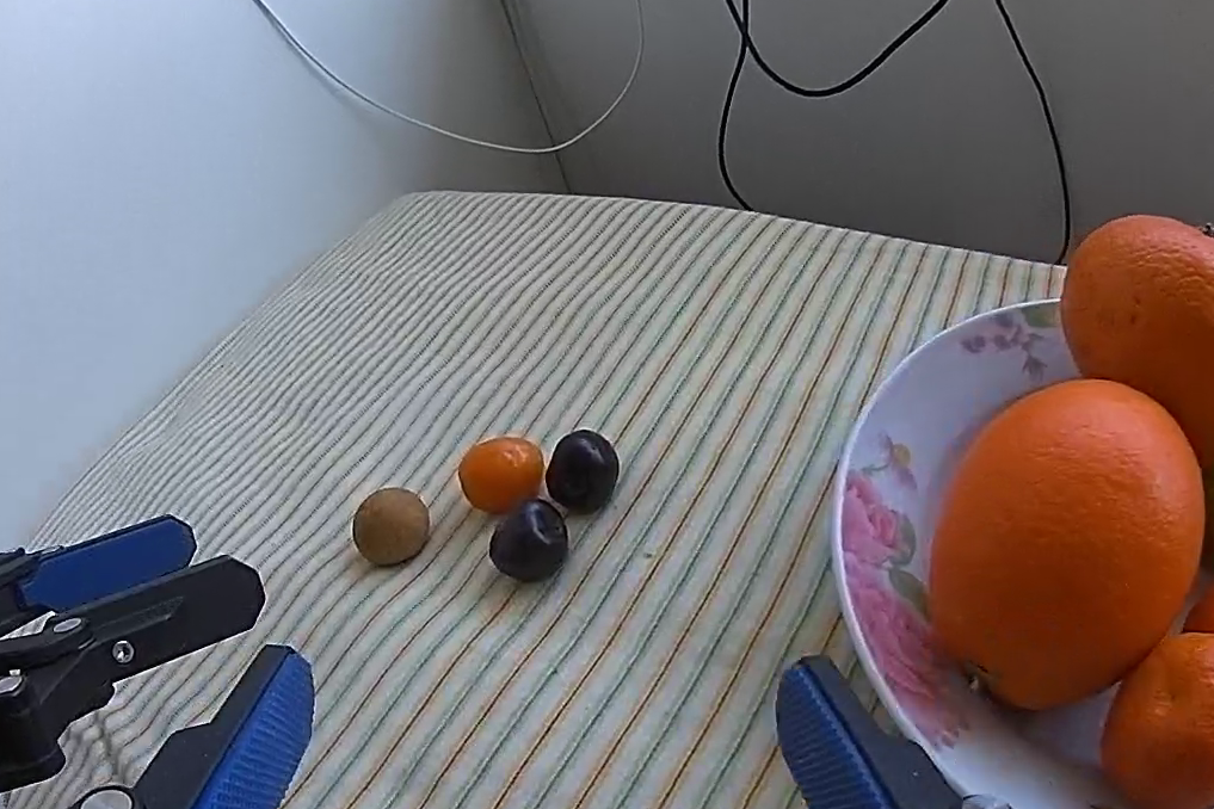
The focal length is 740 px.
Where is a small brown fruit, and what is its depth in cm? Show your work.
Pixel: (390, 525)
Edge pixels: (391, 487), (391, 564)
Size in pixels = 564 - 487 = 77 px
Physical size ≈ 2.6 cm
Distance from the camera = focal length × physical size / size in pixels = 740 × 2.6 / 77 = 25.0 cm
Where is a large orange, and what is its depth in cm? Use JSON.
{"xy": [1067, 541], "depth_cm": 11.1}
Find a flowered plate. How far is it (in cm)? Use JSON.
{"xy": [922, 418], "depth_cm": 18.6}
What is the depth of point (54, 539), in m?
0.34
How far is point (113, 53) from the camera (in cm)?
31.9
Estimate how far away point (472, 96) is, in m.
0.53
